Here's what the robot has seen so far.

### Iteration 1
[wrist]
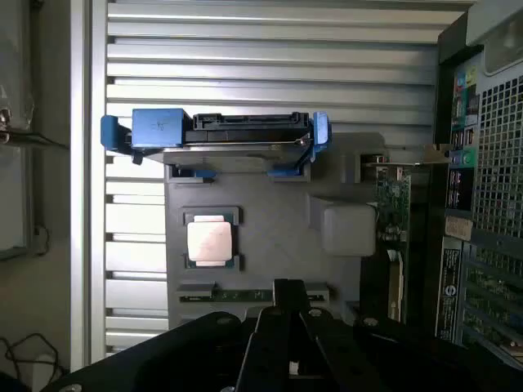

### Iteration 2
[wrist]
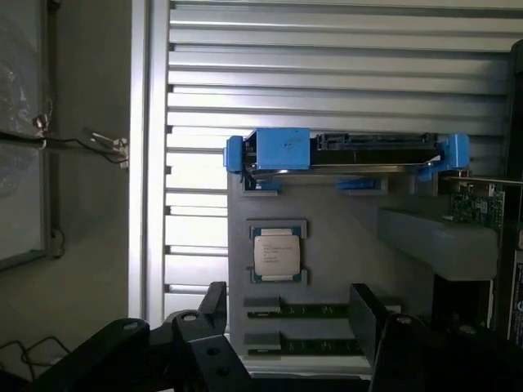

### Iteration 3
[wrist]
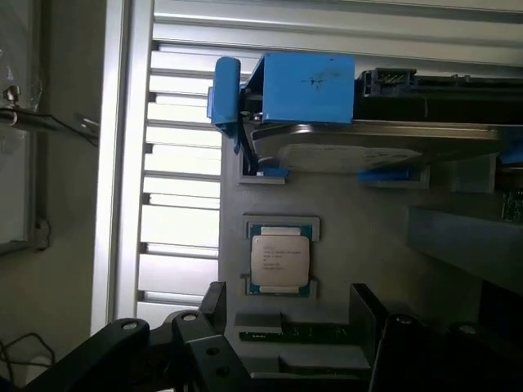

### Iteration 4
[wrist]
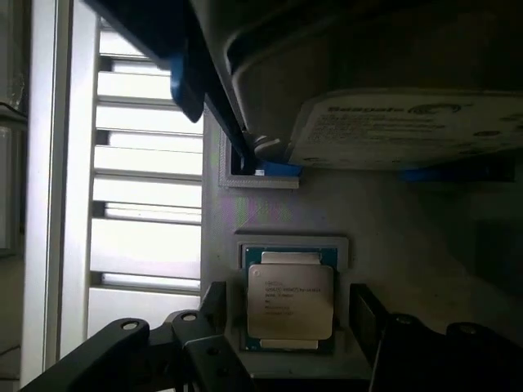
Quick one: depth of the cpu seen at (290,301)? ~15.7 centimeters
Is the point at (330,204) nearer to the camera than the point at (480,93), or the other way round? the point at (480,93)
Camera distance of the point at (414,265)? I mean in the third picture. ~24.6 centimeters
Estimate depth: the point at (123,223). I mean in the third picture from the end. ~114.7 centimeters
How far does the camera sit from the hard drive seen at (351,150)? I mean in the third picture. ~13.3 centimeters
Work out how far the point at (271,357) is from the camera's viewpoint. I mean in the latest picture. ~16.7 centimeters
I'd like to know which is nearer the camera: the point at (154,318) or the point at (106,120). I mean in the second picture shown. the point at (154,318)
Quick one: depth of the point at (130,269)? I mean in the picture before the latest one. ~26.0 centimeters
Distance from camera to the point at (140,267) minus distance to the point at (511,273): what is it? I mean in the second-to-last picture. ~12.7 centimeters
